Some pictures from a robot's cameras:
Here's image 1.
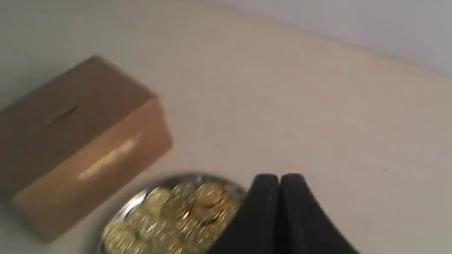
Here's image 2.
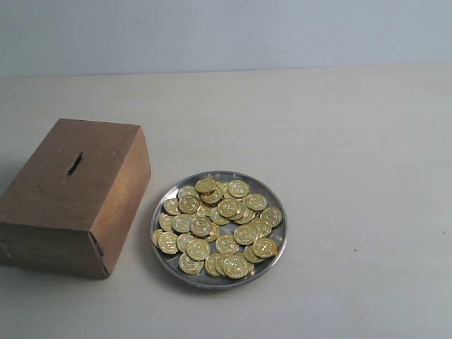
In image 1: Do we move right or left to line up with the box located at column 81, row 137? Left.
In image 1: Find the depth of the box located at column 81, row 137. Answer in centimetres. Roughly 50.2cm.
